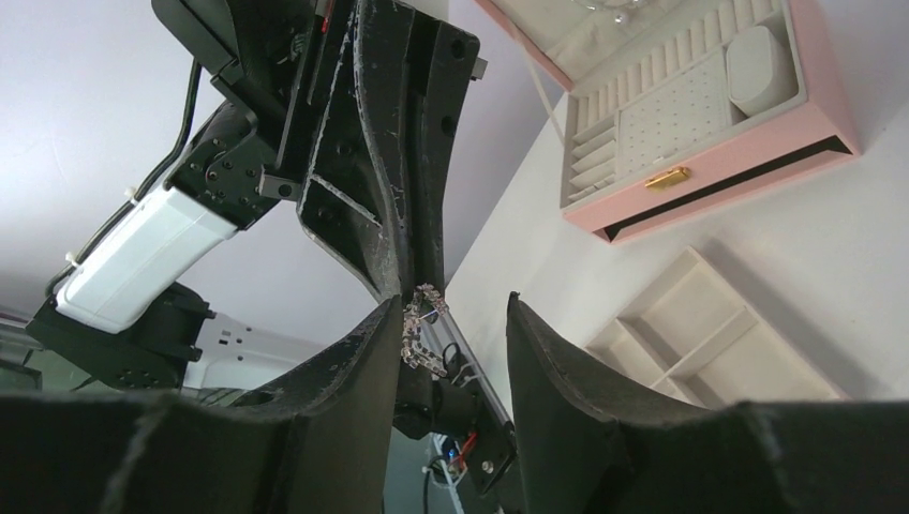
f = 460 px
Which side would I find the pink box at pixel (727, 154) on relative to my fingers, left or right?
right

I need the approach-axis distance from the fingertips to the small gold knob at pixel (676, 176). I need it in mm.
215

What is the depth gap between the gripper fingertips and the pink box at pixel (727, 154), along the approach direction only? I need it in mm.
207

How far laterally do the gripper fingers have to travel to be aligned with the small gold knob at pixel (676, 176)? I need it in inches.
7.3 to the right

